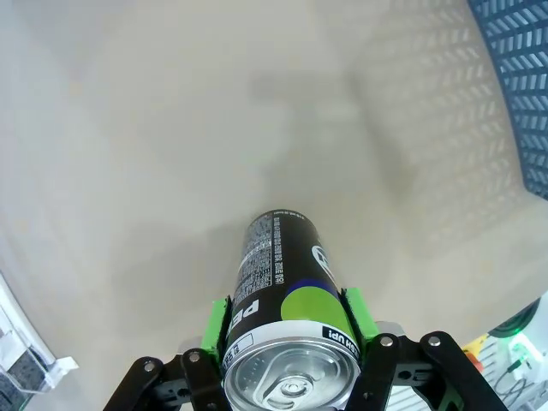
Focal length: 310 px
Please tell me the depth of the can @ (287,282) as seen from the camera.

124 millimeters

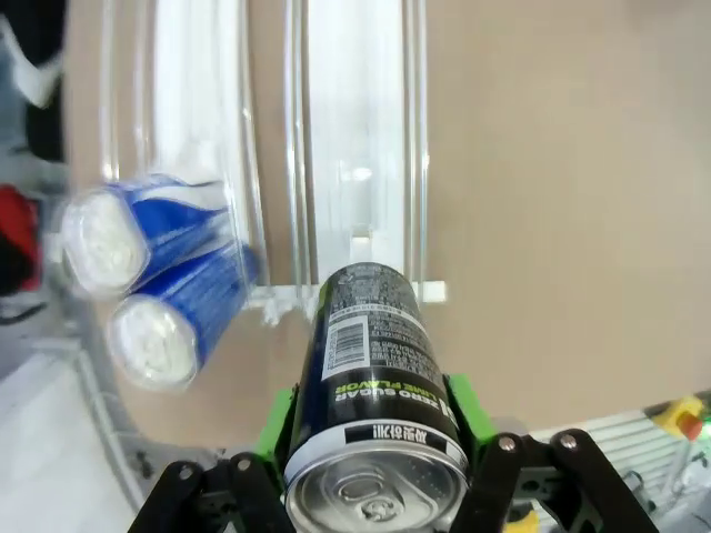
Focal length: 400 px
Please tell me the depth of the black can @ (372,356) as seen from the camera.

127 millimeters

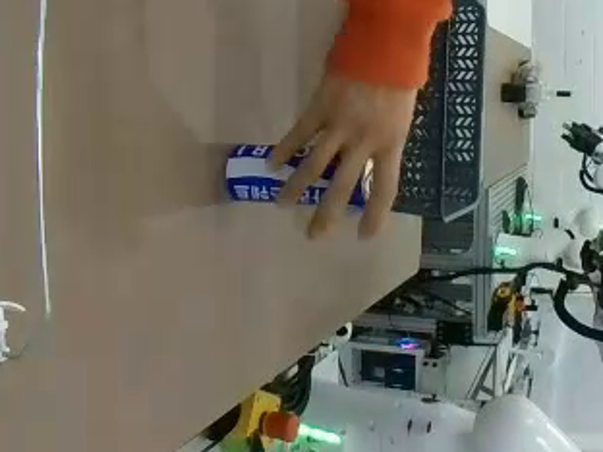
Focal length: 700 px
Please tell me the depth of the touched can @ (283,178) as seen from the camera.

599 millimeters

